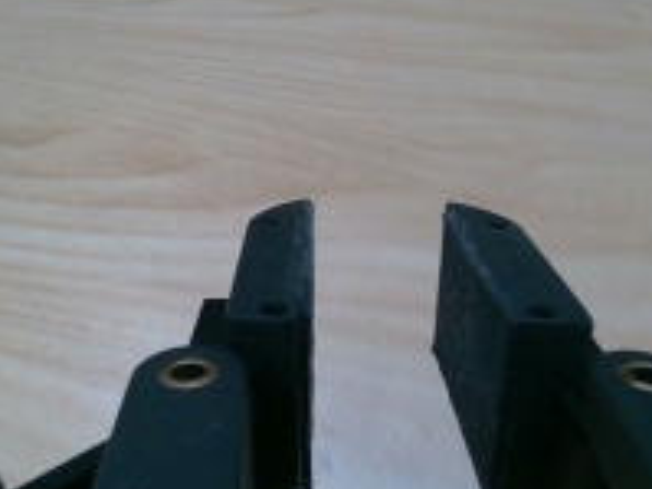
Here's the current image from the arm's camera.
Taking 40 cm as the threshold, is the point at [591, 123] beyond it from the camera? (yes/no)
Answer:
No.
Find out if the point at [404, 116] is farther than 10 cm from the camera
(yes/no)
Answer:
Yes.
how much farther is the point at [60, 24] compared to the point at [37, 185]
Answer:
Approximately 6.8 cm.
